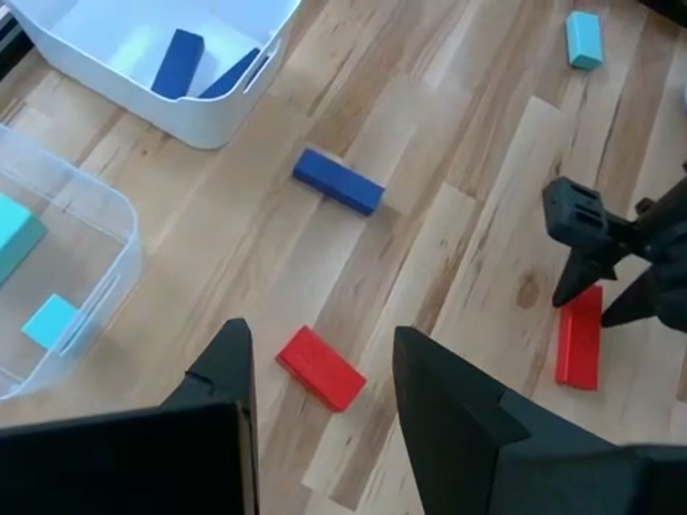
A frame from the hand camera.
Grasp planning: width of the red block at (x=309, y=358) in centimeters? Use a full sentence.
In reality, the red block at (x=309, y=358) is 3.1 cm wide.
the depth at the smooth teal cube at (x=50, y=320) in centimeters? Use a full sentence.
The camera is separated from the smooth teal cube at (x=50, y=320) by 30.7 cm.
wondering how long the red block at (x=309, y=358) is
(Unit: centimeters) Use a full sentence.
In the real world, the longest dimension of the red block at (x=309, y=358) is about 6.0 cm.
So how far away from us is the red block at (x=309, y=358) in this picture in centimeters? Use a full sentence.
Seen from the camera, the red block at (x=309, y=358) lies at a depth of 33.9 cm.
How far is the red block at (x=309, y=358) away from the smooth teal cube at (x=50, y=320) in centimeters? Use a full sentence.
The distance from the red block at (x=309, y=358) to the smooth teal cube at (x=50, y=320) is 17.3 cm.
